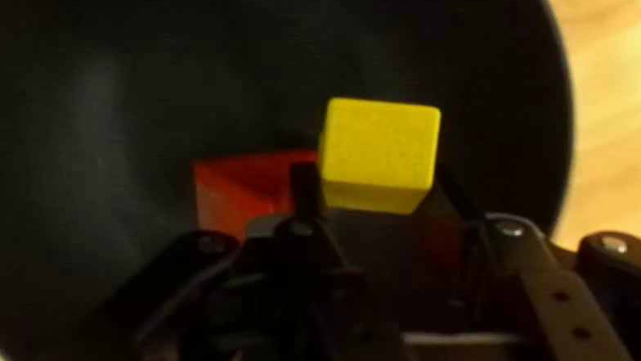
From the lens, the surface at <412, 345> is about 9.9 cm away.
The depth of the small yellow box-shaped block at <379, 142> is 15.8 cm.
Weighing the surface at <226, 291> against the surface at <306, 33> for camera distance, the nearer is the surface at <226, 291>.
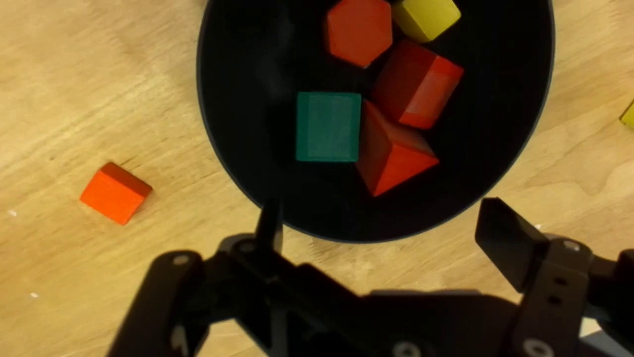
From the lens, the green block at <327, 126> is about 21.1 cm away.
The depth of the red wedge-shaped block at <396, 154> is 20.2 cm.
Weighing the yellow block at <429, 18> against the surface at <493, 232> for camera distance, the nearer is the surface at <493, 232>.
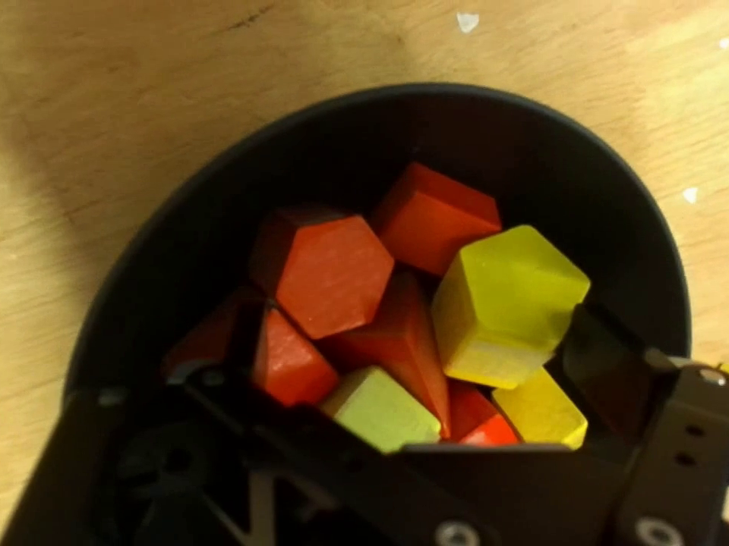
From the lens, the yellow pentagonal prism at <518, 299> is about 16.5 cm away.
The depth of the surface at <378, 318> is 17.3 cm.
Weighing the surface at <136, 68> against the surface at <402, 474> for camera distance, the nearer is the surface at <402, 474>.
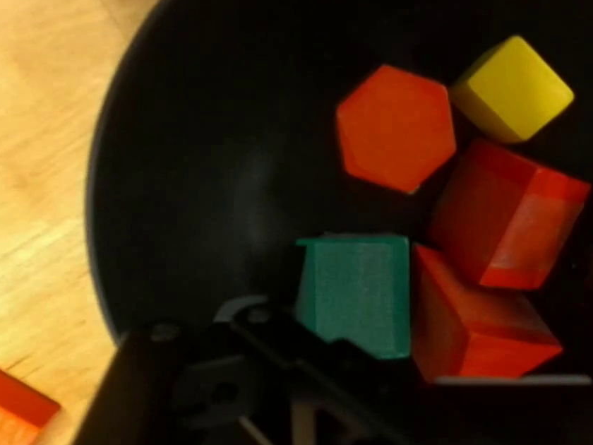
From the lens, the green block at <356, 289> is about 16.4 cm away.
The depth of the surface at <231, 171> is 17.6 cm.
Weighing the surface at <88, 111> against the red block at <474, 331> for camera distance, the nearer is the red block at <474, 331>.
